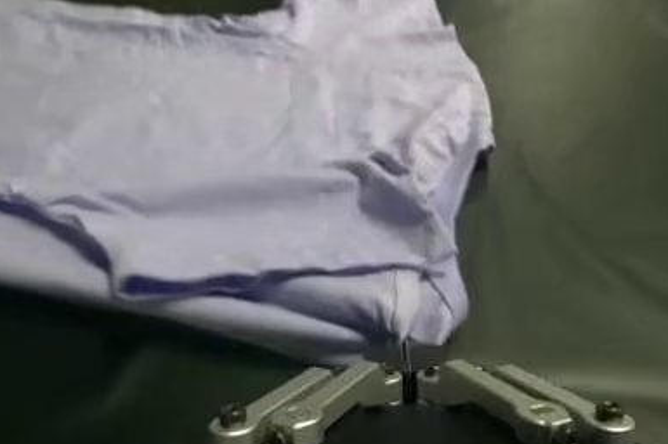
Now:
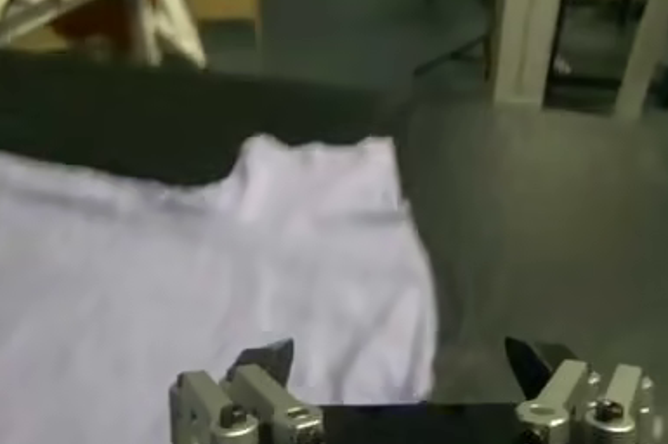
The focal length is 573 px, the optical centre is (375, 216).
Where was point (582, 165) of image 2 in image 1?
[588, 27]
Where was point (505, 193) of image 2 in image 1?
[511, 51]
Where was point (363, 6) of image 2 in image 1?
out of view
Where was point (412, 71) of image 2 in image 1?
hidden
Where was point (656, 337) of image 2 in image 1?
out of view
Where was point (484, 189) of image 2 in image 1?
[489, 49]
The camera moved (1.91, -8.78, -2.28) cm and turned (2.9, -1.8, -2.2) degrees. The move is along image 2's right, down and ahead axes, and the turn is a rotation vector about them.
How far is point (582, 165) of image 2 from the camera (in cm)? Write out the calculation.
Same point in image 1: (588, 27)
Lens distortion: small
With the camera's turn undone = (588, 27) rotated by (-2.9, 1.8, 2.2) degrees = (612, 65)
Disparity in y = 65 - 165 = -100 px
Pixels from centre = 65 - 216 = -151 px
Depth = (focal length * move down - pixels from centre * move ahead) / disparity = (573 * (-8.78) - (-151) * (-2.28)) / (-100) = (-5030.94 - 344.28) / (-100) = -5375.22 / (-100) = 53.8 cm
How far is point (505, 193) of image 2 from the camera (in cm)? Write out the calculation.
Same point in image 1: (511, 51)
Lens distortion: small
With the camera's turn undone = (511, 51) rotated by (-2.9, 1.8, 2.2) degrees = (534, 86)
Disparity in y = 86 - 193 = -107 px
Pixels from centre = 86 - 216 = -130 px
Depth = (focal length * move down - pixels from centre * move ahead) / disparity = (573 * (-8.78) - (-130) * (-2.28)) / (-107) = (-5030.94 - 296.4) / (-107) = -5327.34 / (-107) = 49.8 cm
